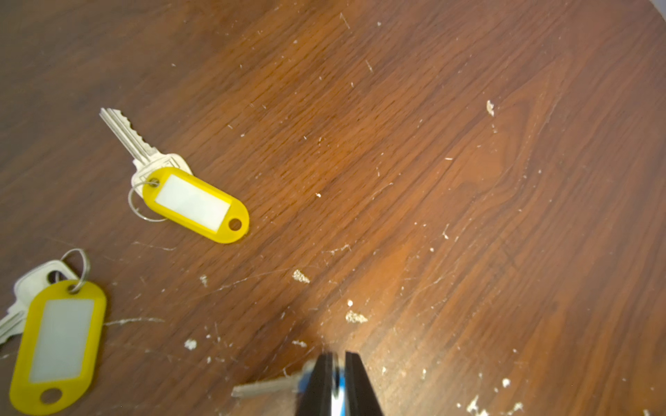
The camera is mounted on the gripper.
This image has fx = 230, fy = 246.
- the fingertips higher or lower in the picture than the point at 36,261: lower
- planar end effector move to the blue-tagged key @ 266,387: 3.1 centimetres to the left, then 2.6 centimetres down
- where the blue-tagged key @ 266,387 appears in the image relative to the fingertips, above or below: below
